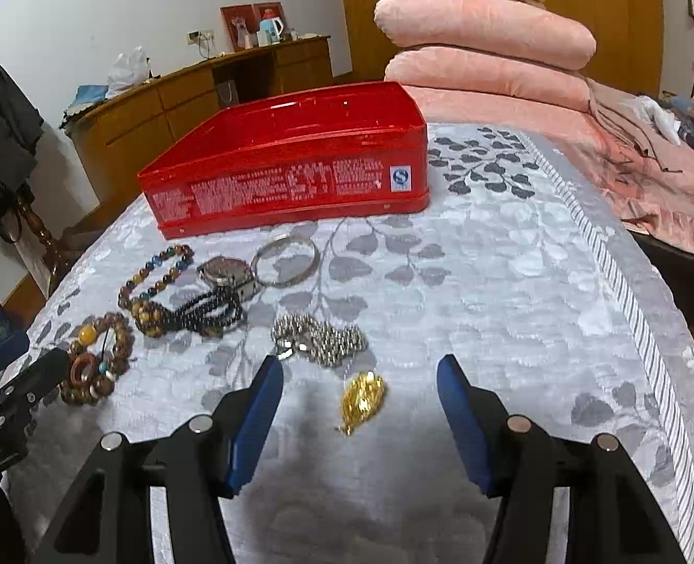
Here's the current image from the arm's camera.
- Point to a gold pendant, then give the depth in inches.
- (362, 400), 5.2 in
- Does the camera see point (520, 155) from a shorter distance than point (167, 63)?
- yes
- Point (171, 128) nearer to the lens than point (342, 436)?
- no
